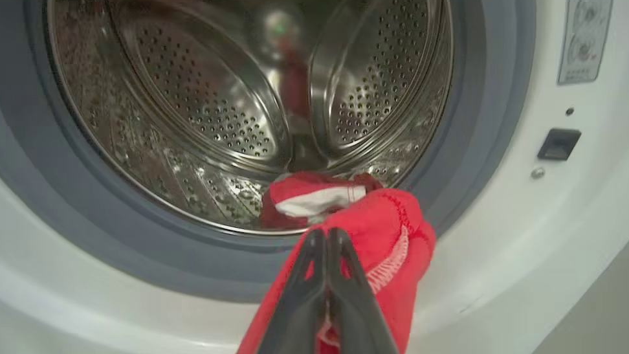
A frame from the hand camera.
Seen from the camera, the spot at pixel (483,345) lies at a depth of 0.306 meters.
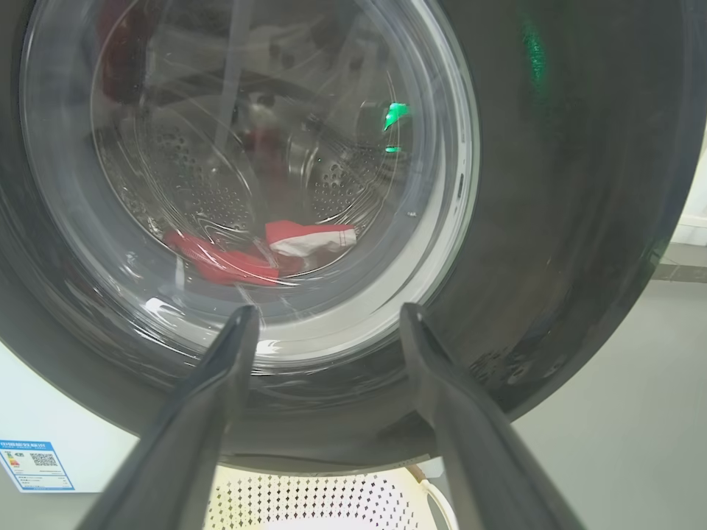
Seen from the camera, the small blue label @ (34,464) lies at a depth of 0.394 meters.
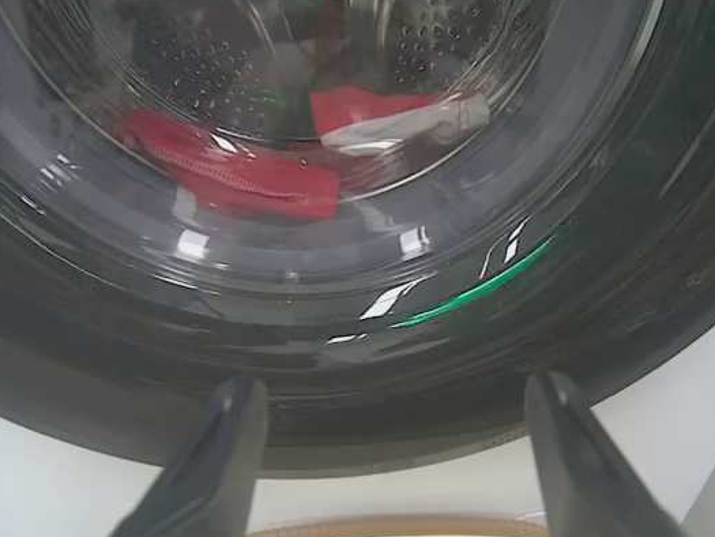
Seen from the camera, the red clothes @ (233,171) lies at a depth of 0.391 meters.
